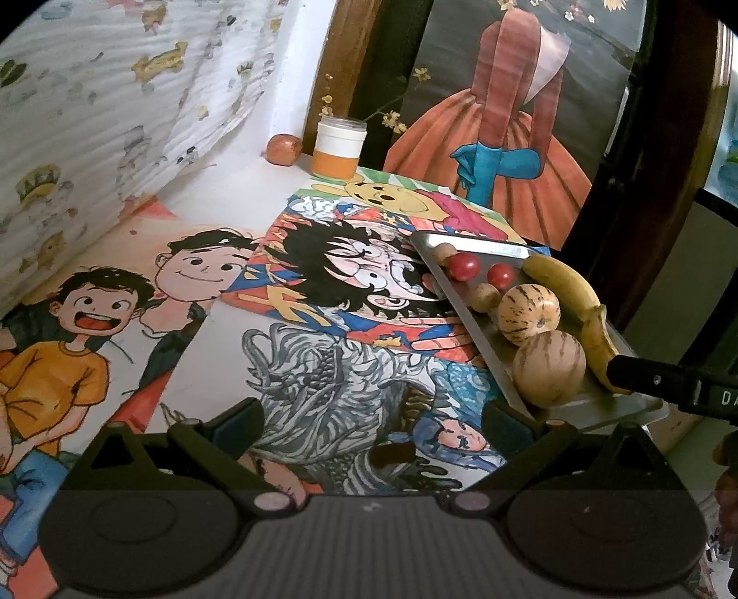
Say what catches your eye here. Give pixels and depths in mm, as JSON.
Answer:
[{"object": "cartoon drawings", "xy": [331, 286], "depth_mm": 278}, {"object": "desk", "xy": [221, 336], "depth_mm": 191}]

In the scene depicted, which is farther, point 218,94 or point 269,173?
point 269,173

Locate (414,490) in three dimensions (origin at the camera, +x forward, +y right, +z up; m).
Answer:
(0.142, 0.020, -0.079)

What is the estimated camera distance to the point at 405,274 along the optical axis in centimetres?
33.0

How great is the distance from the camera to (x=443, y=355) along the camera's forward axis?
0.783ft

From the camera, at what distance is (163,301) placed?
206 millimetres

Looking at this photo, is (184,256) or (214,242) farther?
(214,242)

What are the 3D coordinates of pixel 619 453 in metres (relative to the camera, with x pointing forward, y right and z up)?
(0.066, 0.063, -0.035)

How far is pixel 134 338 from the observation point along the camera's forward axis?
6.75 inches

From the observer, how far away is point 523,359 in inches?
8.32

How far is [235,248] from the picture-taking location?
289mm

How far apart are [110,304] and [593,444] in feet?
0.878

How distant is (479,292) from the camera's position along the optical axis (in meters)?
0.296

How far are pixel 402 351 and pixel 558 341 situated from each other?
4.19 inches

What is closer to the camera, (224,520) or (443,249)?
(224,520)

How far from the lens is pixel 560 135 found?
742 millimetres

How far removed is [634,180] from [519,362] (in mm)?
1010

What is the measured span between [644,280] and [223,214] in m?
0.982
